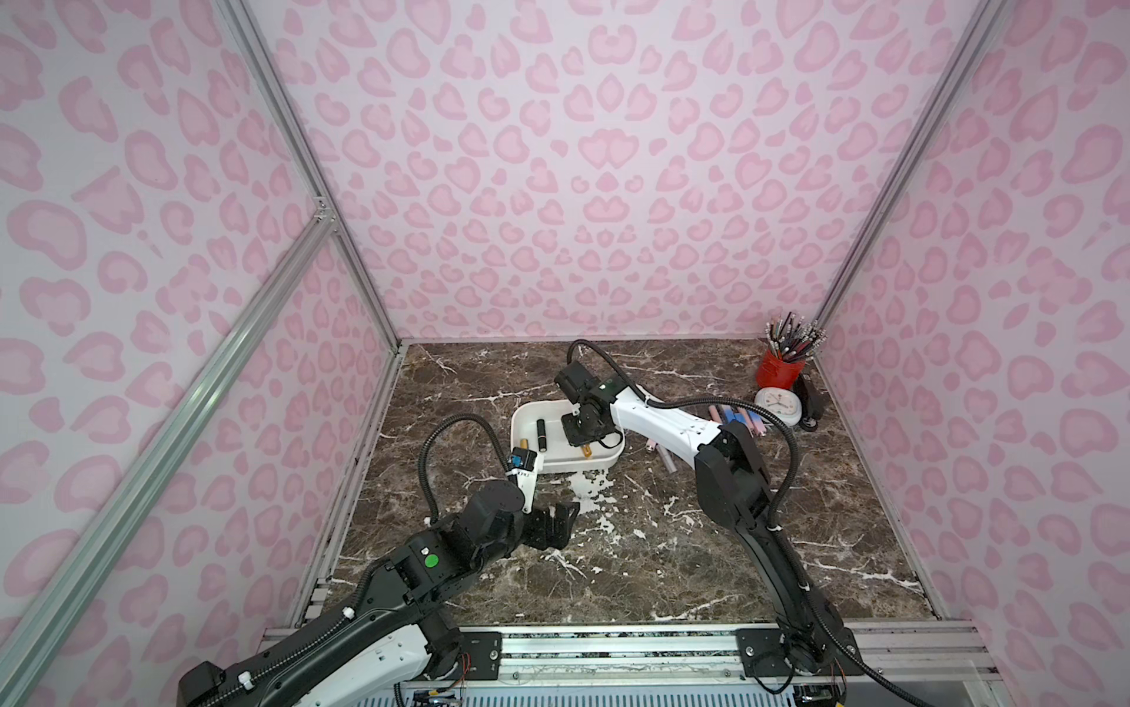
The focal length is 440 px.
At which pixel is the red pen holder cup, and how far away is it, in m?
(771, 372), 1.061 m
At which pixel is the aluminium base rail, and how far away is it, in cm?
(888, 655), 75.7 cm
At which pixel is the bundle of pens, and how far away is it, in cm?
(790, 339), 104.9 cm
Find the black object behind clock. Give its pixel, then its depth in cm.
(813, 400), 104.2 cm
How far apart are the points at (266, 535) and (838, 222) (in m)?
1.34
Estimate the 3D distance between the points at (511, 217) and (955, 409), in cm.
97.0
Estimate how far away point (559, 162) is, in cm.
91.7
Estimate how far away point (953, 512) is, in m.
0.83
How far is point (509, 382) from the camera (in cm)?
114.7
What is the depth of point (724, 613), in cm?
79.8
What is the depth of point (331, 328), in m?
1.00
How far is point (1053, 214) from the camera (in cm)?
64.4
